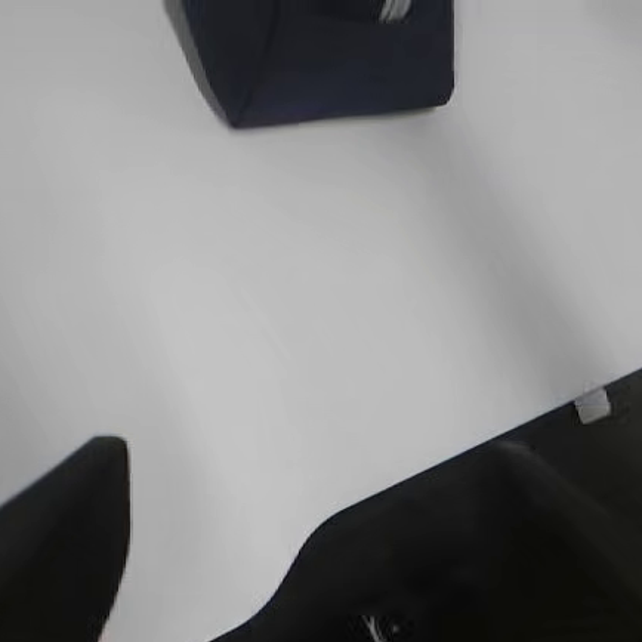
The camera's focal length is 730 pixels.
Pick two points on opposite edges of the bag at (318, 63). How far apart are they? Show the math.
Real size: about 14.2 cm
Edge pixels: (203, 63), (453, 63)
Apparent size = 453 - 203 = 250 px
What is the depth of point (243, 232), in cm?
39.5
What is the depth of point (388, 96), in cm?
41.3
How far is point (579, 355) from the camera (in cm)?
39.9
